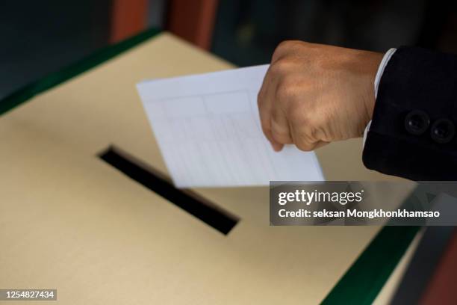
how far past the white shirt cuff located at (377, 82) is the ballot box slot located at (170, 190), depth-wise ~141 millimeters
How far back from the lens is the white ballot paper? ~643 millimeters
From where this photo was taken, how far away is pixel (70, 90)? ~768 millimeters
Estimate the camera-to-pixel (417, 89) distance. ~552 millimeters
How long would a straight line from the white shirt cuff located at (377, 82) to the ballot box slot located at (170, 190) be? ~227 millimeters
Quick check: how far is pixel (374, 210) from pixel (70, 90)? ~311 millimeters
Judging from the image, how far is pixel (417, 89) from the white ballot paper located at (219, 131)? ~168 millimeters
